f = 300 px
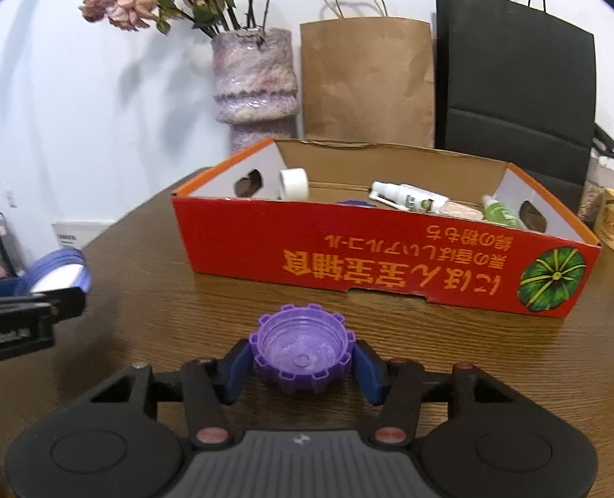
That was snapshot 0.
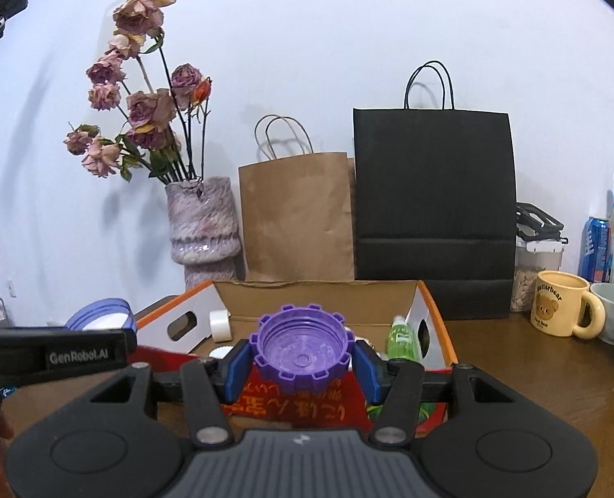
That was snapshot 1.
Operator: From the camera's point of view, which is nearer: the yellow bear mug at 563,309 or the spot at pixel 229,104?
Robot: The yellow bear mug at 563,309.
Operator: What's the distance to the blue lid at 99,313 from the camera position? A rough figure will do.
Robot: About 0.21 m.
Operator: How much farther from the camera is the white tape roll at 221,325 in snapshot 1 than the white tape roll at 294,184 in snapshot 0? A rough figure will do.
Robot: 0.06 m.
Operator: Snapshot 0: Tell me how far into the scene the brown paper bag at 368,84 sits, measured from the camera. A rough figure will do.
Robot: About 0.40 m.
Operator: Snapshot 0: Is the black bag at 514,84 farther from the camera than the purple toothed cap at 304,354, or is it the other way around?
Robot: The black bag.
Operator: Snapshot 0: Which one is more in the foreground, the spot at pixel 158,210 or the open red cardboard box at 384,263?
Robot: The open red cardboard box at 384,263.
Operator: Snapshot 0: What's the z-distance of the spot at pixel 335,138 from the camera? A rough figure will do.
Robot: About 0.46 m.
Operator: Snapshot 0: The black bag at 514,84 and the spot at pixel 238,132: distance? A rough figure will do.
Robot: About 0.42 m.
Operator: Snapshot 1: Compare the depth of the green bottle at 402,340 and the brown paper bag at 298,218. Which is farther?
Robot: The brown paper bag.
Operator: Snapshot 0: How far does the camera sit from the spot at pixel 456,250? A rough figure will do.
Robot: About 0.18 m.
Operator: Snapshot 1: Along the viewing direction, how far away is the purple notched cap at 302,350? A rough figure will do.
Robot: About 0.15 m.
